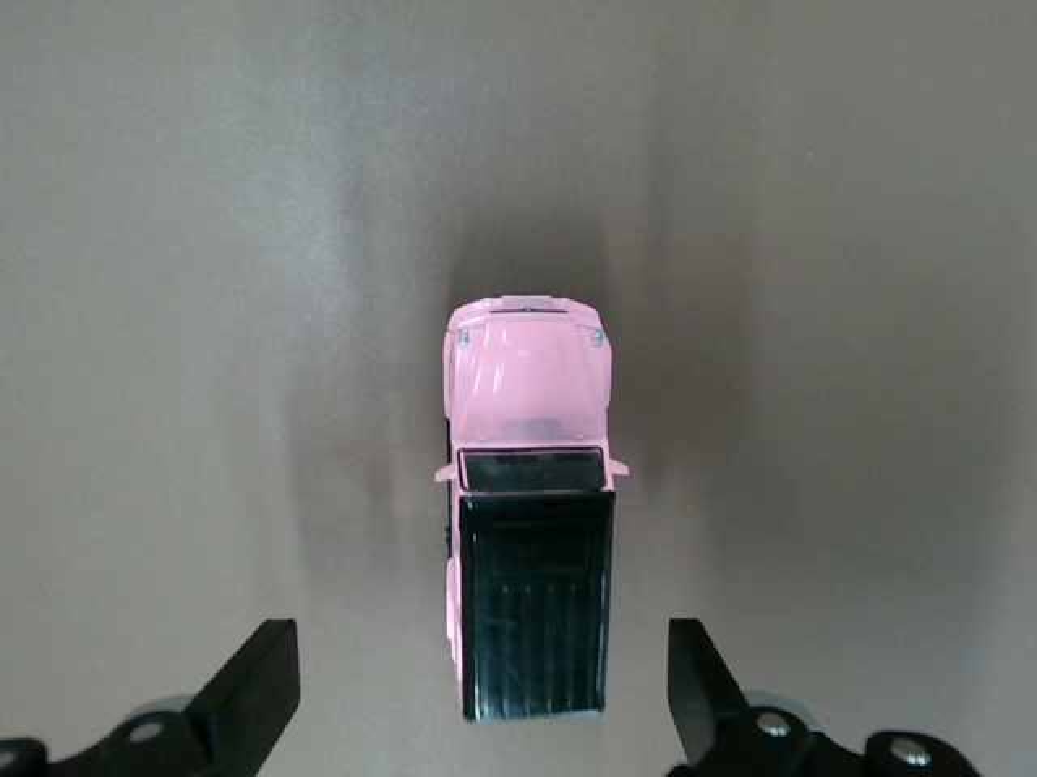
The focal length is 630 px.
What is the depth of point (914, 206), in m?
0.199
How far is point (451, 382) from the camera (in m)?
0.164
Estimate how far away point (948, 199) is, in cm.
19.9
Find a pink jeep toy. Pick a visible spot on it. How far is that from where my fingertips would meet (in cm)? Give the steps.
Where the fingertips would meet: pixel (484, 632), depth ≈ 16.4 cm
Pink jeep toy: pixel (530, 470), depth ≈ 15.1 cm
Forward = object depth - fingertip depth = 15.1 - 16.4 = -1.3 cm
Right of the fingertips ≈ 1.2 cm
Down from the fingertips ≈ -4.4 cm
Total distance = √(forward² + right² + down²) = √((-1.3)² + 1.2² + (-4.4)²) = 4.7 cm
